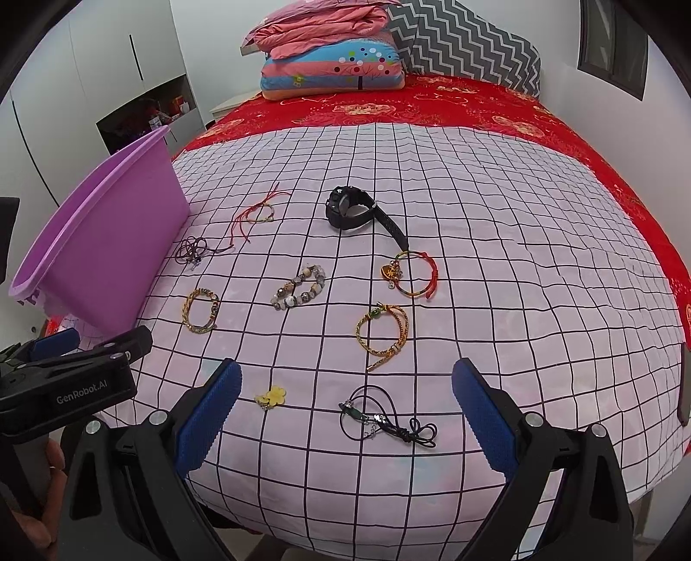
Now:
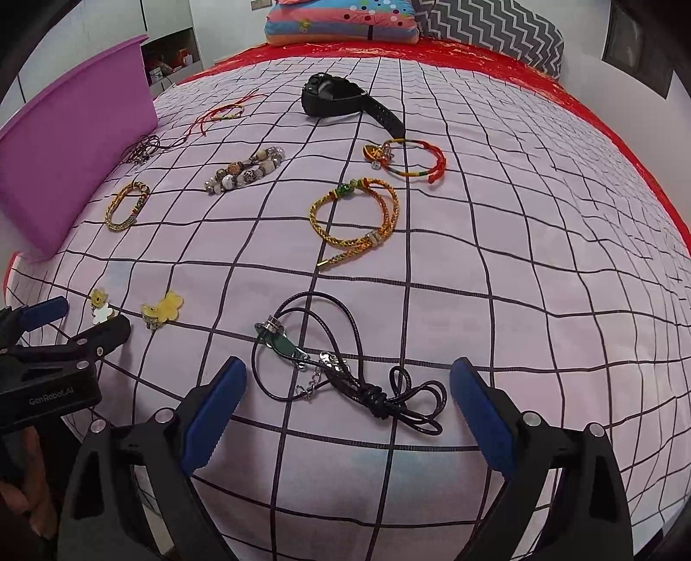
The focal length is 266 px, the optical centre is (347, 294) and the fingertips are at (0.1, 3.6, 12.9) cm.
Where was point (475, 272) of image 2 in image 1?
[454, 359]
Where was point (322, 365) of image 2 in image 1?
[376, 421]
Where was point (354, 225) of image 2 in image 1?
[383, 338]
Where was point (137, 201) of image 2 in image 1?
[211, 308]
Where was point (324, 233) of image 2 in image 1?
[367, 346]
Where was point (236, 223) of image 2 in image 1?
[308, 339]
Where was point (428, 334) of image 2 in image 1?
[428, 400]
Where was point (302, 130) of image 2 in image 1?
[331, 242]
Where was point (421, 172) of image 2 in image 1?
[421, 291]
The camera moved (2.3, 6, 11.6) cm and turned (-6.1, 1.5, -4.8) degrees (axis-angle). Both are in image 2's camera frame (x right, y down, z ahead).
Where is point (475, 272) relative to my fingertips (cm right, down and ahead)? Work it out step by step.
In image 1: (454, 359)
Lens distortion: too large to triangulate
Depth ≈ 14.0 cm
Right of the camera ≈ 7.3 cm
Down from the camera ≈ -1.3 cm
From the fingertips = (right, down, depth) − fingertips = (7.3, -1.3, 14.0) − (0.1, 3.6, 12.9) = (7.2, -4.9, 1.1) cm
Is that point where the fingertips would close? no
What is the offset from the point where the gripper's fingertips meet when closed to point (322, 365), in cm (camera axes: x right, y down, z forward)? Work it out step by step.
In image 1: (376, 421)
Lens distortion: too large to triangulate
Depth ≈ 11.6 cm
Right of the camera = (x − centre x) × depth / focal length = (322 − 347) × 11.6 / 266 = -1.1 cm
Down from the camera = (y − centre y) × depth / focal length = (365 − 294) × 11.6 / 266 = 3.1 cm
From the fingertips = (right, down, depth) − fingertips = (-1.1, 3.1, 11.6) − (0.1, 3.6, 12.9) = (-1.2, -0.5, -1.3) cm
Is that point where the fingertips would close? yes
